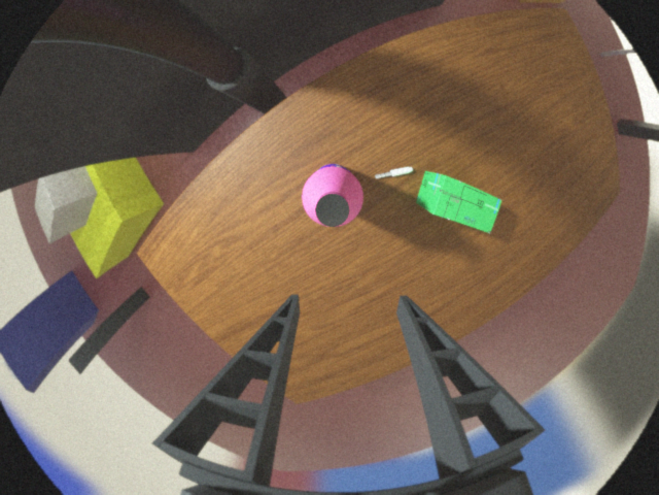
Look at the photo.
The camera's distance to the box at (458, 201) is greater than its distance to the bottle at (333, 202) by 0.11 metres.
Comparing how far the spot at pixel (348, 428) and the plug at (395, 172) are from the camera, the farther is the spot at pixel (348, 428).
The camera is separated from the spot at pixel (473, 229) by 0.41 metres.
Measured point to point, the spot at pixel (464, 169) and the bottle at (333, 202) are 0.33 metres apart.
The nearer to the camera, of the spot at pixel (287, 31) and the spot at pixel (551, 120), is the spot at pixel (551, 120).
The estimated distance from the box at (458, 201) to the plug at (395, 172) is 0.12 metres.
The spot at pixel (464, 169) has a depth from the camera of 0.36 metres.
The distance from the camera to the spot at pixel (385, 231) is 0.41 metres.
